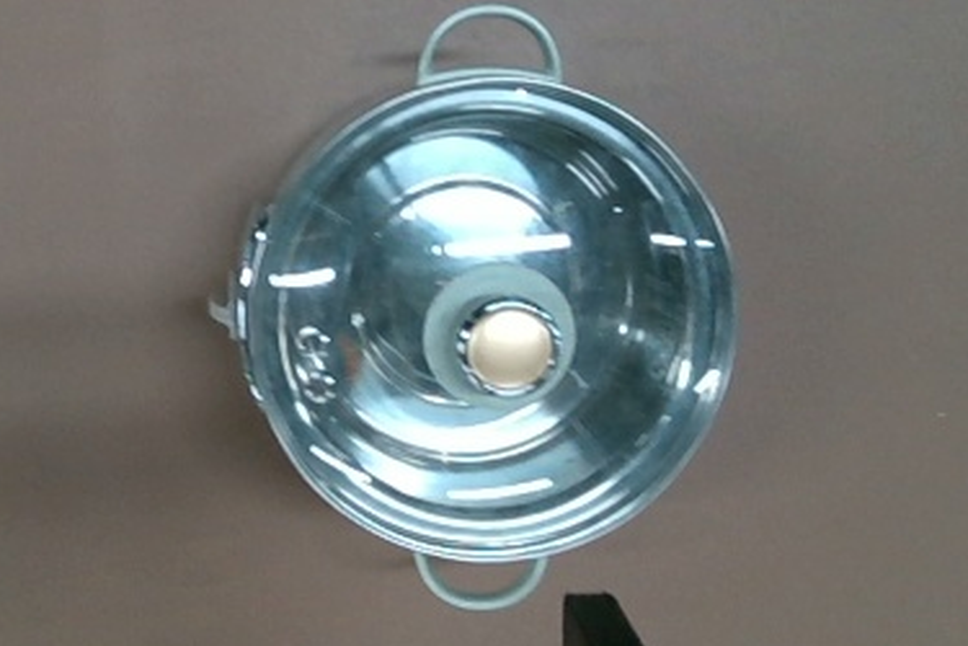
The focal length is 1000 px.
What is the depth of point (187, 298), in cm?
62.5
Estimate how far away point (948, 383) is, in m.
0.64
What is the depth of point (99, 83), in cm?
60.8
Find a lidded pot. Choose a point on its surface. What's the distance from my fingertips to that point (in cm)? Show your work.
Where the fingertips would meet: pixel (271, 613), depth ≈ 16.4 cm
Lidded pot: pixel (484, 337), depth ≈ 44.3 cm
Ahead = object depth − fingertip depth = 44.3 − 16.4 = 27.9 cm
Right of the fingertips ≈ 7.6 cm
Down from the fingertips ≈ -2.1 cm
Straight-line distance = √(ahead² + right² + down²) = √(27.9² + 7.6² + (-2.1)²) = 29.0 cm
